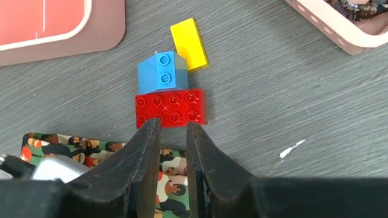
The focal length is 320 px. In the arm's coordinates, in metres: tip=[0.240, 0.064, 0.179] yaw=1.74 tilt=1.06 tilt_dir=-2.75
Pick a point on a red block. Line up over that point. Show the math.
Red block: pixel (170, 108)
Going straight down, the gripper lands at: (239, 134)
Offset right in the image ~ -0.053 m
Offset up in the image ~ 0.023 m
Image right, in the arm's axes = (cos(yaw), sin(yaw)) = (cos(1.74), sin(1.74)) = (-0.168, 0.986)
Image up, in the arm's axes = (-sin(yaw), cos(yaw)) = (-0.986, -0.168)
Move = offset right * image right + offset up * image up = -0.053 * (-0.168, 0.986) + 0.023 * (-0.986, -0.168) = (-0.014, -0.056) m
Goal = tip + move = (0.240, 0.064) + (-0.014, -0.056) = (0.226, 0.008) m
Length of the move = sqrt((-0.014)**2 + (-0.056)**2) = 0.058 m
Lined up already (within 0.02 m)? 0.058 >= 0.02, so no
